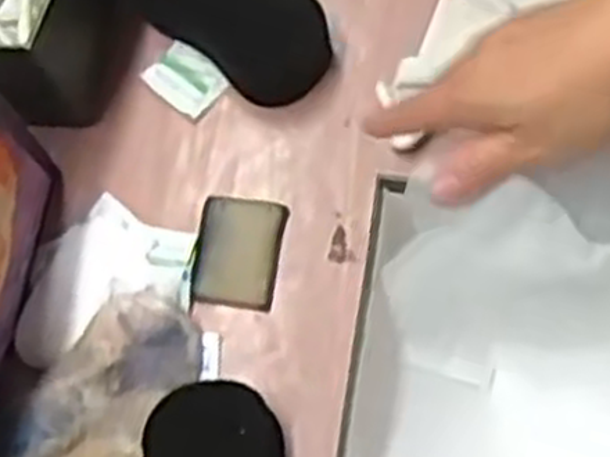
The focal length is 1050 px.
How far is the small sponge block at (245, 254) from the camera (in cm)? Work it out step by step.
Edges: (249, 199), (234, 310)
Actual size ~ 6.1 cm
Size in the image = sqrt((249 - 234)**2 + (310 - 199)**2) = 112 px
Distance = focal length * actual size / size in the image = 1050 * 6.1 / 112 = 57.2 cm
